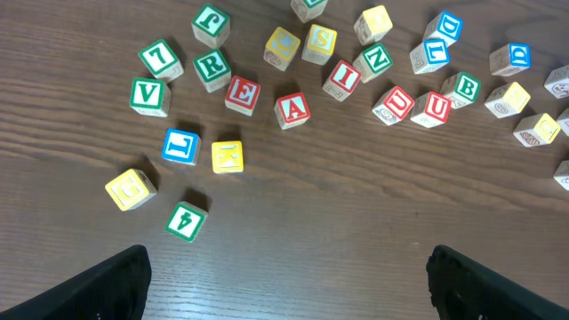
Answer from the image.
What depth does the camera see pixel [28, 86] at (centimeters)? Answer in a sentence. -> From the lens, pixel [28, 86] is about 29.6 cm away.
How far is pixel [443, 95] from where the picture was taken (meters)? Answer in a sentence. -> Pixel [443, 95] is at a depth of 0.362 m.
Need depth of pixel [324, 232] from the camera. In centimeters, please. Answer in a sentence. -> From where the picture was taken, pixel [324, 232] is about 33.0 cm away.
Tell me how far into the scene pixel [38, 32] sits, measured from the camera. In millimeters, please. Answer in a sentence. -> In this image, the depth of pixel [38, 32] is roughly 303 mm.
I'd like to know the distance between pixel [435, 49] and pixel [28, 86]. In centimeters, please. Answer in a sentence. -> Measured in 3D, the distance from pixel [435, 49] to pixel [28, 86] is 45.2 cm.
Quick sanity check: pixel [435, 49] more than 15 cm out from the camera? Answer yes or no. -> Yes
